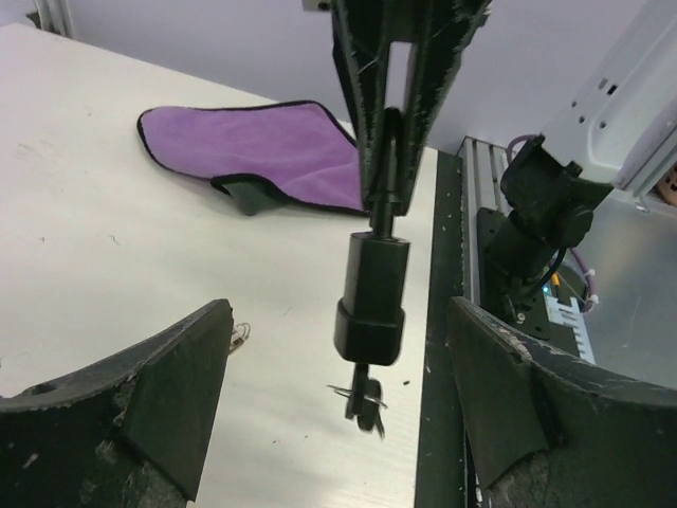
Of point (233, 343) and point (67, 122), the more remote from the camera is point (67, 122).
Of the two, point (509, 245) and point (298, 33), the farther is point (298, 33).
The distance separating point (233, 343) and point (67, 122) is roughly 37.8cm.
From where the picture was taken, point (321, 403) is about 32.0cm away.
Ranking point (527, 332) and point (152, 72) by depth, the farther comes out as point (152, 72).
